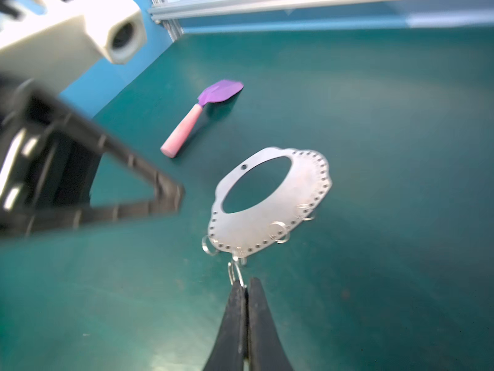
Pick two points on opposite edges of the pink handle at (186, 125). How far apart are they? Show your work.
Actual size: about 10.5 cm
Edges: (165, 155), (201, 106)
Apparent size = sqrt((201 - 165)^2 + (155 - 106)^2) = 61 px
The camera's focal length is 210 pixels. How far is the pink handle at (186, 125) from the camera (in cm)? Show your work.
Depth = focal length * actual size / apparent size = 210 * 10.5 / 61 = 36.1 cm
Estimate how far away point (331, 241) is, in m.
0.216
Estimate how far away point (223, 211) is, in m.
0.275
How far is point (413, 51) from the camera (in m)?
0.333
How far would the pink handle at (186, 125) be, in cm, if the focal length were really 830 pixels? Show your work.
Depth = focal length * actual size / apparent size = 830 * 10.5 / 61 = 142.9 cm
